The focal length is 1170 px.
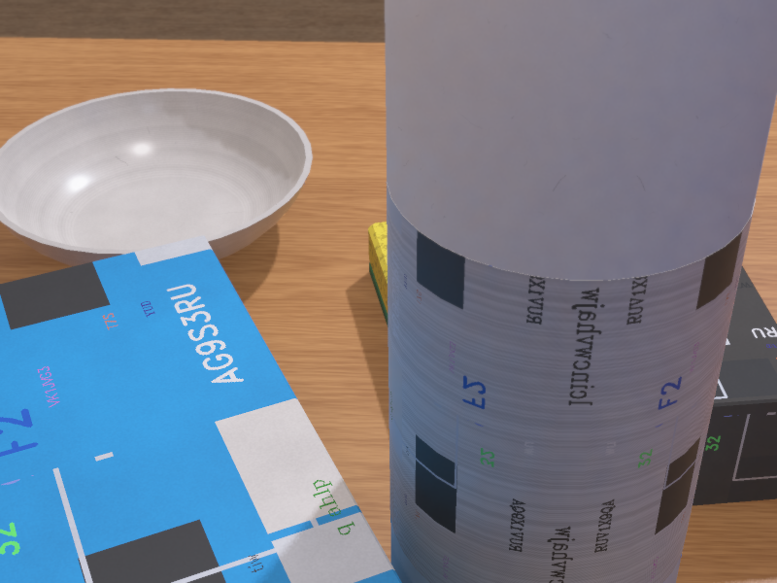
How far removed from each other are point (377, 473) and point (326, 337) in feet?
0.265

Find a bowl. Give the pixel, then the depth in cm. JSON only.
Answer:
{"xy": [151, 174], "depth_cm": 57.9}

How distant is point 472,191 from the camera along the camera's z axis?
246 mm

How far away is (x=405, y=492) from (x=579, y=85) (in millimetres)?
141

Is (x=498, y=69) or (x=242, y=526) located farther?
(x=242, y=526)

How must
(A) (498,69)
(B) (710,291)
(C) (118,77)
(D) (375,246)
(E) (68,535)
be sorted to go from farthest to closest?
(C) (118,77) → (D) (375,246) → (E) (68,535) → (B) (710,291) → (A) (498,69)

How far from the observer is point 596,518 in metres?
0.294

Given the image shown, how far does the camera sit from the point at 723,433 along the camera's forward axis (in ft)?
1.264

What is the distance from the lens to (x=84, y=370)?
0.367m

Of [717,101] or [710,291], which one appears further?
[710,291]

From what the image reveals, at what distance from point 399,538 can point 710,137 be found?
158 millimetres

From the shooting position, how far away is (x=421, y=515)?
1.043ft

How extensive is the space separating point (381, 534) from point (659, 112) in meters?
0.213

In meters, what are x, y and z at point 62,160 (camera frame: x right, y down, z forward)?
(-0.157, -0.063, 0.565)

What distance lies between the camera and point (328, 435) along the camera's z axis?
0.436m

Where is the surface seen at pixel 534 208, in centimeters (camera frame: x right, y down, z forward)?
(3.0, -1.7, 24.1)

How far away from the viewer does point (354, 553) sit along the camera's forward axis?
30.7cm

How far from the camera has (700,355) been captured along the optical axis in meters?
0.276
